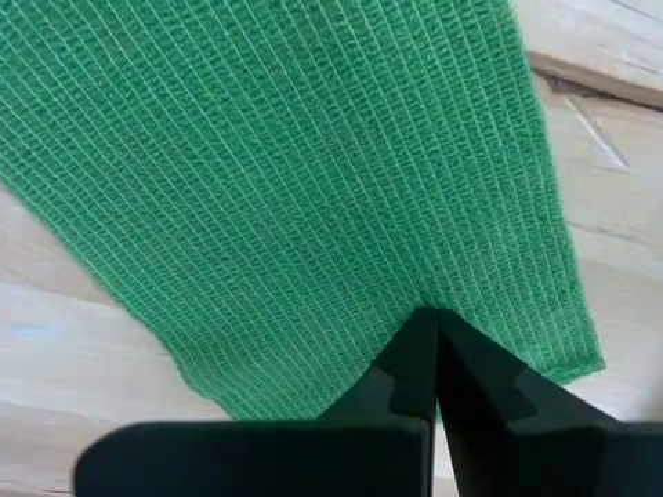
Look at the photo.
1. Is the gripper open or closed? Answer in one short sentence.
The gripper looks closed, with its fingertips together.
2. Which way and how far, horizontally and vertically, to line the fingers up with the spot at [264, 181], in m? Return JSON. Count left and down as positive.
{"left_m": 0.04, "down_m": -0.04}
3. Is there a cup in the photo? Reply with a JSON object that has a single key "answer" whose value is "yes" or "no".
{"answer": "no"}
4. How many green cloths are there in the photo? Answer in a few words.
One green cloth.
